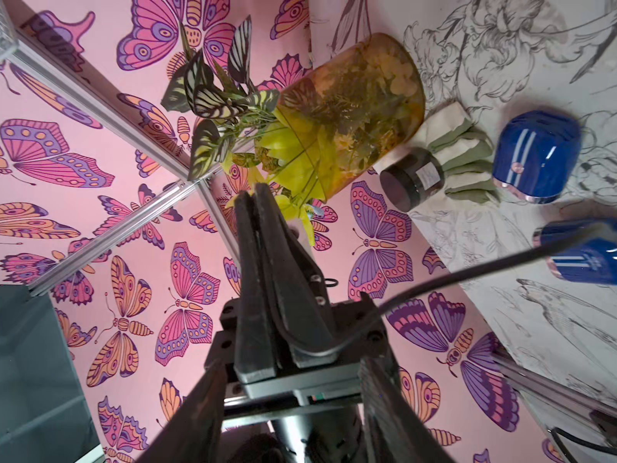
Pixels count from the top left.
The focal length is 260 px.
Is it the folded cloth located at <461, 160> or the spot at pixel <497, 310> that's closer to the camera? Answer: folded cloth located at <461, 160>
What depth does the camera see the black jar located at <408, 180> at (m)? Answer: 0.368
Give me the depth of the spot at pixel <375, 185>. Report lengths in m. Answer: 0.694
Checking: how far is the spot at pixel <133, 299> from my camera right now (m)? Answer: 0.704
